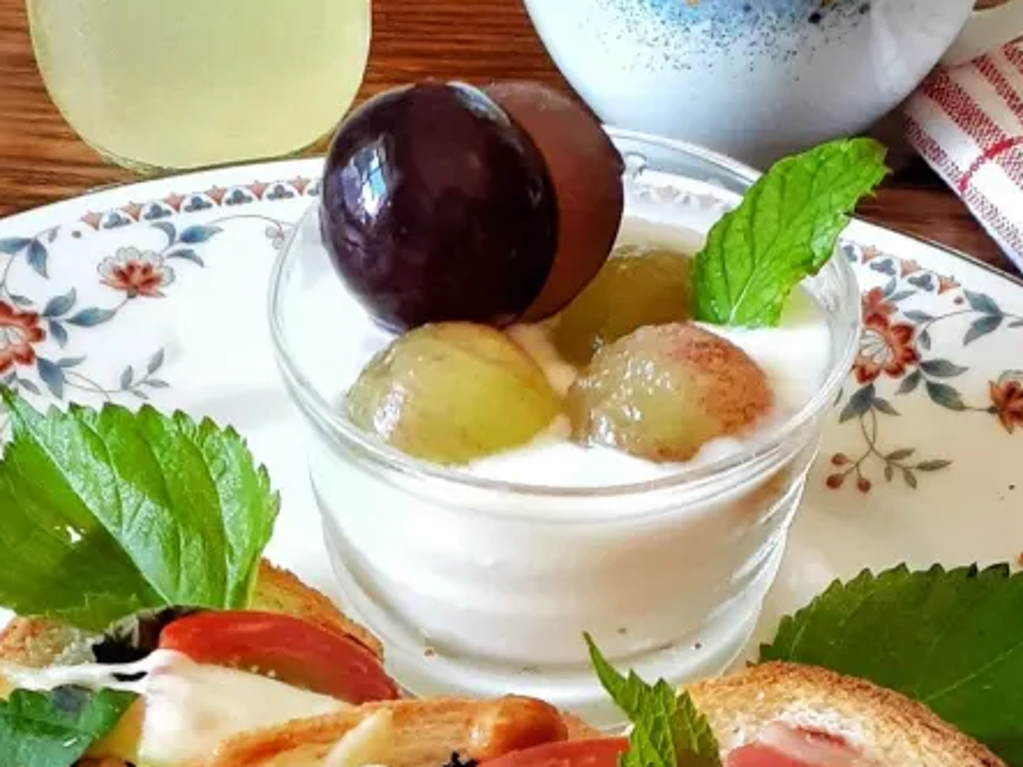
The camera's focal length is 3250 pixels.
Does a 0.031 m opening suffice to grasp the glass dessert cup at x=550, y=534 across its width? True or false? Answer: false
What's the depth of the glass dessert cup at x=550, y=534 in this frame? Answer: 0.420 m
